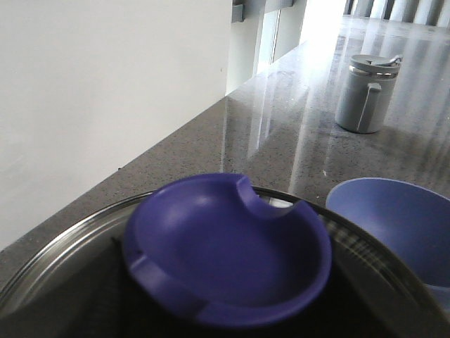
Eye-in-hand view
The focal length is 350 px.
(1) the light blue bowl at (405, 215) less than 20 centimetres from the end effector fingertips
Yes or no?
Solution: No.
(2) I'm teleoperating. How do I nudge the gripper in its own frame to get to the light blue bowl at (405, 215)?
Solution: Right: 20.2 centimetres, down: 12.5 centimetres, forward: 23.8 centimetres.
